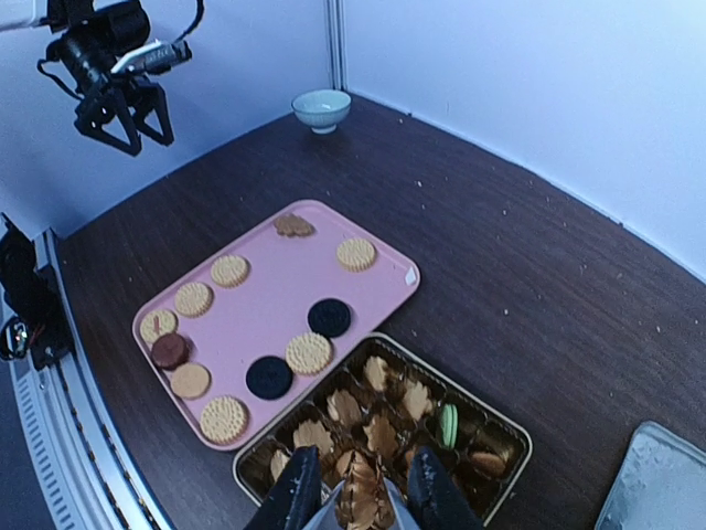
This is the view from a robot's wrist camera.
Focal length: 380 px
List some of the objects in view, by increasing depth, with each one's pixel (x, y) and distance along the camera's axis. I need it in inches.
dark brown tray: [482, 426]; 11.0 in
green cookie: [449, 413]; 11.3 in
round beige cookie: [223, 420]; 12.6 in
round beige cookie: [190, 381]; 13.7 in
black round cookie: [268, 378]; 13.8 in
dark red round cookie: [170, 351]; 14.2 in
round beige cookie: [308, 353]; 14.5 in
round beige cookie: [157, 324]; 15.6 in
black round cookie: [329, 318]; 15.6 in
pink tray: [249, 321]; 16.0 in
round beige cookie: [193, 299]; 16.4 in
round beige cookie: [227, 272]; 17.4 in
round beige cookie: [354, 254]; 18.0 in
light blue bowl: [321, 110]; 27.1 in

